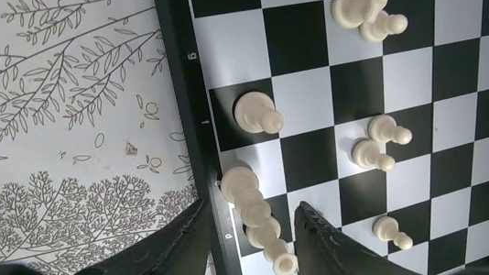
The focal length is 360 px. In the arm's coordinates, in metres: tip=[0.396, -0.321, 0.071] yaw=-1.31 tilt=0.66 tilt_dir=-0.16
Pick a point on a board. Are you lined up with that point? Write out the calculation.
Board: pixel (450, 79)
Where the gripper would land if lowered vertically: (248, 203)
Gap right in the picture ≈ 0.131 m
Gap up in the picture ≈ 0.050 m
Picture right, in the arm's axes = (cos(yaw), sin(yaw)) = (cos(-1.31), sin(-1.31)) = (0.258, -0.966)
Picture up, in the arm's axes = (-sin(yaw), cos(yaw)) = (0.966, 0.258)
Move = gap right × picture right + gap up × picture up = 0.131 × (0.258, -0.966) + 0.050 × (0.966, 0.258) = (0.082, -0.114) m
New position = tip + move = (0.396, -0.321) + (0.082, -0.114) = (0.478, -0.435) m
Length of the move = √(0.082² + (-0.114)²) = 0.140 m
Lined up (within 0.02 m)? 0.140 ≥ 0.02, so no
